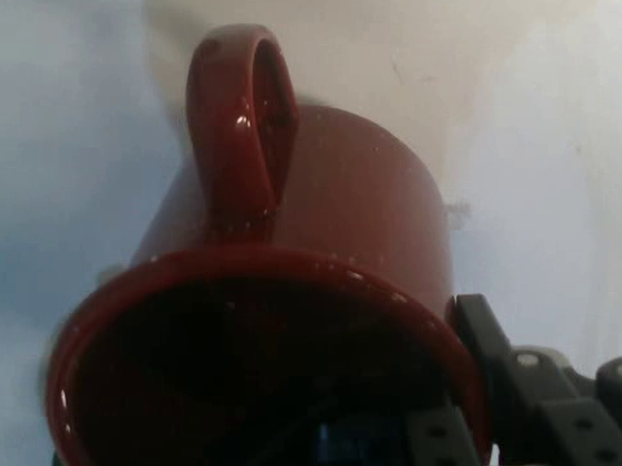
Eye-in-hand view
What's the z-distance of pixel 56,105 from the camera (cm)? 26.4 centimetres
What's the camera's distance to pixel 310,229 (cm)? 14.2 centimetres
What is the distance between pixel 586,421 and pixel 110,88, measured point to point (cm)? 19.6 centimetres
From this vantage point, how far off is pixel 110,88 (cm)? 26.1 centimetres
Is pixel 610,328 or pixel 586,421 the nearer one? pixel 586,421
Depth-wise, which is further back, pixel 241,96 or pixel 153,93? pixel 153,93
